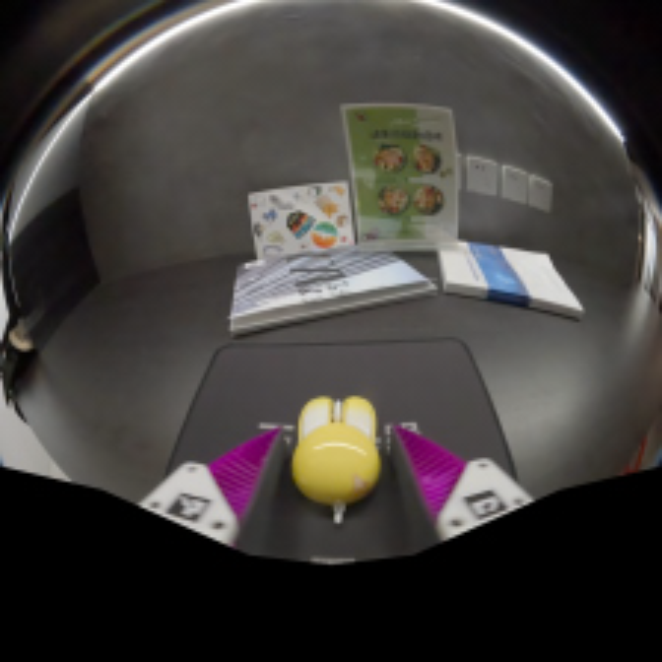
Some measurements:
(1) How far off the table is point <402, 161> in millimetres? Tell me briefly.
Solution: Its height is 197 millimetres.
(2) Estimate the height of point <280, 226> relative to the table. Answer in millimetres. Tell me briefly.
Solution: It's 68 millimetres up.
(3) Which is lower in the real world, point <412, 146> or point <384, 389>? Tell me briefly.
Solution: Point <384, 389> is lower.
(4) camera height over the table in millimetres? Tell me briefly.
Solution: It's 194 millimetres up.
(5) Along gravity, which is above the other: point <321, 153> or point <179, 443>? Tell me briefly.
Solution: It's point <321, 153>.
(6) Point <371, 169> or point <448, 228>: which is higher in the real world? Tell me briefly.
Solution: It's point <371, 169>.
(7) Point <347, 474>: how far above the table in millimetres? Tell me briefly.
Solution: Its height is 41 millimetres.
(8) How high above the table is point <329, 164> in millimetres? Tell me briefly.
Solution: Its height is 190 millimetres.
